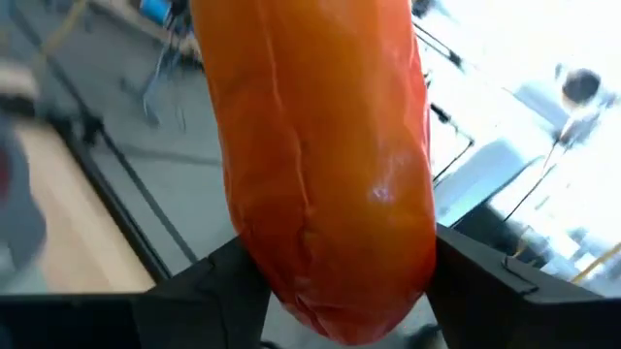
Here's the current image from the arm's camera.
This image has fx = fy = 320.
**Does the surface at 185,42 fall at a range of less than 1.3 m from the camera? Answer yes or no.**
No.

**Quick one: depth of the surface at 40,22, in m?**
2.736 m.

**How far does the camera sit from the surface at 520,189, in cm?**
297.7 cm.

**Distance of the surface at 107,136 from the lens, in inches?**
87.6 in.

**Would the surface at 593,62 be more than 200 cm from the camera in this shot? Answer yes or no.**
Yes.

